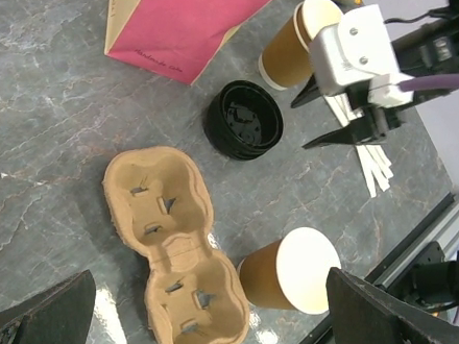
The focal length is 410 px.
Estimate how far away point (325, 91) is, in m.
0.279
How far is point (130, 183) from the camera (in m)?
0.415
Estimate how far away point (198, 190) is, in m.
0.422
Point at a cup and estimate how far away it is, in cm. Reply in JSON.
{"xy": [283, 275], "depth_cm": 39.3}
